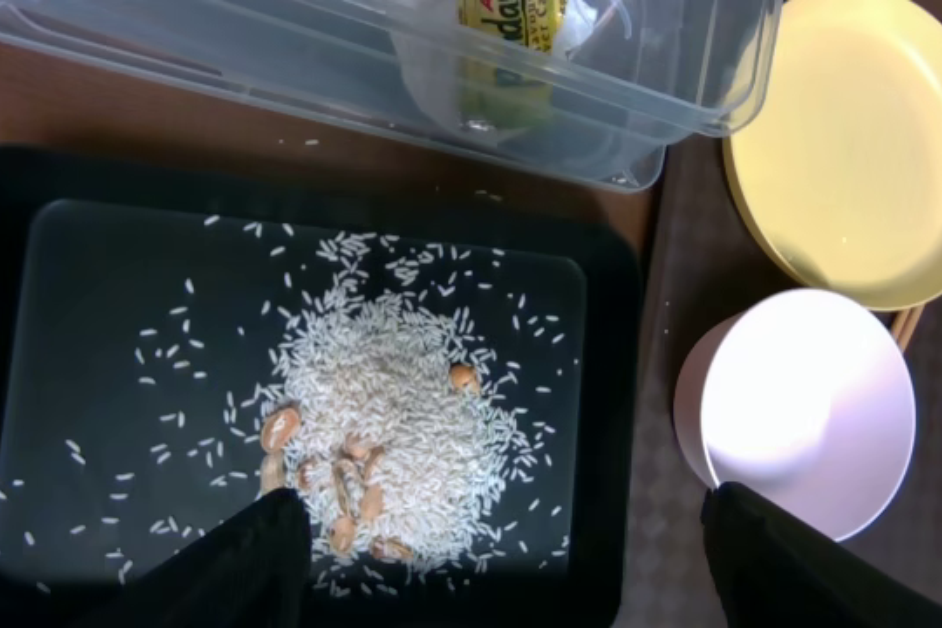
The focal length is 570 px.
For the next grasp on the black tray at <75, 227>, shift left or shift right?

With respect to the fingers, the black tray at <75, 227> is located on the left.

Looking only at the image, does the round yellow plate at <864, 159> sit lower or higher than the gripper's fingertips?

In the image, the round yellow plate at <864, 159> appears higher than the gripper's fingertips.

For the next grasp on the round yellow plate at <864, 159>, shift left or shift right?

With respect to the fingers, the round yellow plate at <864, 159> is located on the right.

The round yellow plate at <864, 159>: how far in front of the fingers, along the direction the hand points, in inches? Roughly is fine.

Along the tool axis, the round yellow plate at <864, 159> sits beyond the tool tip by 11 in.

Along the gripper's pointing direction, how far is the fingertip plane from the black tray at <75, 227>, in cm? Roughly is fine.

Counting only the direction the gripper points, the black tray at <75, 227> is ahead of the jaw tips by 16 cm.

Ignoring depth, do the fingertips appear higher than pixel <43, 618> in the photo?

Yes.

